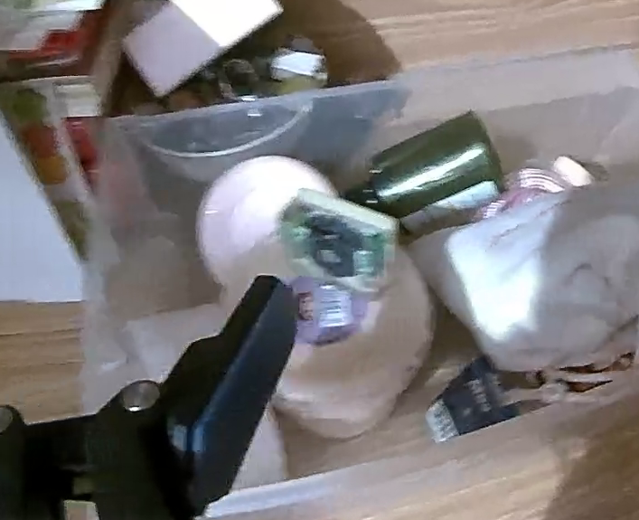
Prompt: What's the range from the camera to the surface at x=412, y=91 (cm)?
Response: 23.2 cm

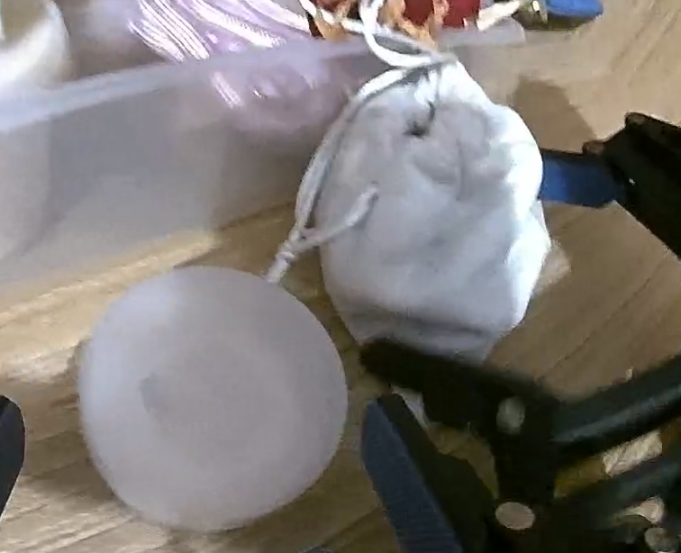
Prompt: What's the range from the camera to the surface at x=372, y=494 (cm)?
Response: 15.3 cm

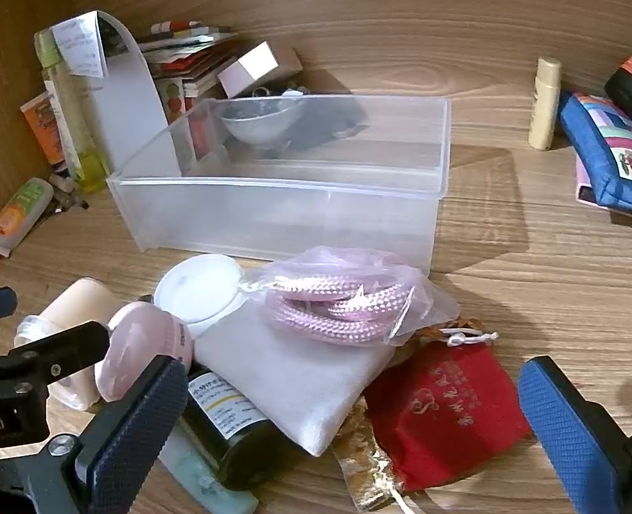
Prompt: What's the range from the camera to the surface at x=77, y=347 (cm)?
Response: 14.3 cm

